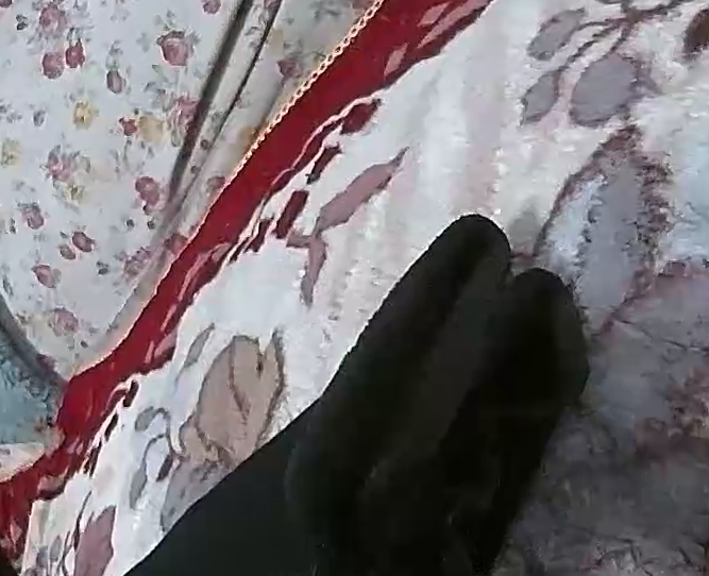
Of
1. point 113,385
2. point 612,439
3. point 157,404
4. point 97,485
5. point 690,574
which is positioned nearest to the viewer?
point 690,574

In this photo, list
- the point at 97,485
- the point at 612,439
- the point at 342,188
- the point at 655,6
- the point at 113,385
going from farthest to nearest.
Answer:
the point at 113,385 > the point at 97,485 > the point at 342,188 > the point at 655,6 > the point at 612,439

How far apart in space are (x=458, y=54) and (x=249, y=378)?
0.542 ft

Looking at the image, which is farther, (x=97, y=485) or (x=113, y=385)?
(x=113, y=385)

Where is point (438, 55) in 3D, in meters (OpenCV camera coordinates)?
(0.037, -0.104, 0.280)

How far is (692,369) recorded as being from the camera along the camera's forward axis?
4.92 inches

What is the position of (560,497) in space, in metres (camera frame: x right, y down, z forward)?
(0.047, 0.047, 0.138)

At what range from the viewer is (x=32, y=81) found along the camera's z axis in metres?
0.482

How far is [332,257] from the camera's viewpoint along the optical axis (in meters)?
0.263

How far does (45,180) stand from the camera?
0.515 m

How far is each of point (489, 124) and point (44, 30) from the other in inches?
16.15

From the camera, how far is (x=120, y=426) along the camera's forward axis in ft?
1.428

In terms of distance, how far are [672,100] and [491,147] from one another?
0.067 meters

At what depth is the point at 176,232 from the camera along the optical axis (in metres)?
0.513

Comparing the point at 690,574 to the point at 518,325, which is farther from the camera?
the point at 518,325

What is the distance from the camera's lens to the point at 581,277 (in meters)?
0.157

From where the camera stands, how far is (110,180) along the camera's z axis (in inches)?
19.47

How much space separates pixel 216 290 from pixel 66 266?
268 millimetres

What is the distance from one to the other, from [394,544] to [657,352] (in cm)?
7.5

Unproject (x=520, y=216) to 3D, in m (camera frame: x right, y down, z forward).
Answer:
(0.048, -0.021, 0.187)

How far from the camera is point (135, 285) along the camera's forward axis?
54.9 centimetres

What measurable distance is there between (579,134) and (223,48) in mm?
304

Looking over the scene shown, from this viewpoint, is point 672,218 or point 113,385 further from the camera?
point 113,385
